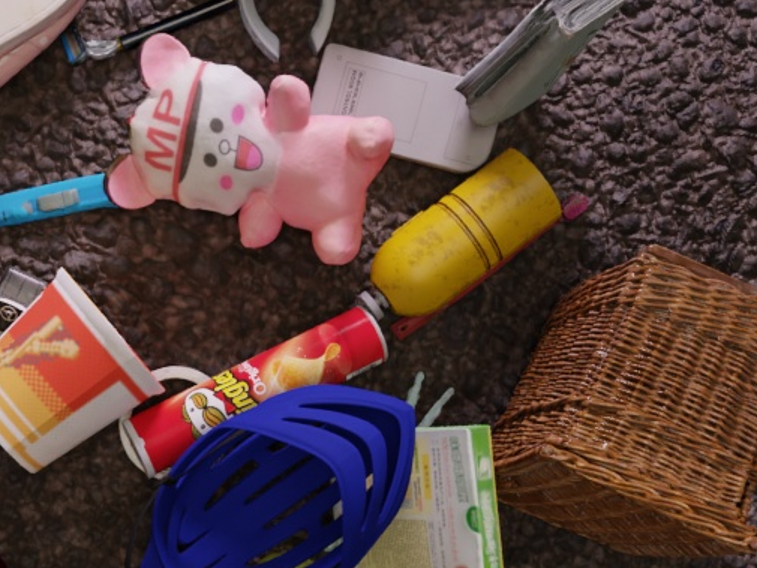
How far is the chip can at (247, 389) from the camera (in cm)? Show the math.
Edges: (126, 455), (381, 327)
Actual size parallel to the image plane ≈ 22.8 cm
Size in the image = √((381 - 126)² + (455 - 327)²) = 285 px
Focal length ≈ 1380 px
Depth = focal length · actual size / size in the image = 1380 · 22.8 / 285 = 110.4 cm
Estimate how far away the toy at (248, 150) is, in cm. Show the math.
Edges: (129, 122), (366, 200)
Actual size parallel to the image plane ≈ 19.7 cm
Size in the image = √((366 - 129)² + (200 - 122)²) = 250 px
Depth = focal length · actual size / size in the image = 1380 · 19.7 / 250 = 108.7 cm
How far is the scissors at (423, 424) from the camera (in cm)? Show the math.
Edges: (424, 373), (336, 516)
Actual size parallel to the image plane ≈ 13.8 cm
Size in the image = √((424 - 336)² + (516 - 373)²) = 168 px
Depth = focal length · actual size / size in the image = 1380 · 13.8 / 168 = 113.4 cm
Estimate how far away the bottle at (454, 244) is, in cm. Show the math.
Edges: (380, 295), (545, 177)
Actual size parallel to the image plane ≈ 16.1 cm
Size in the image = √((545 - 380)² + (295 - 177)²) = 203 px
Depth = focal length · actual size / size in the image = 1380 · 16.1 / 203 = 109.4 cm
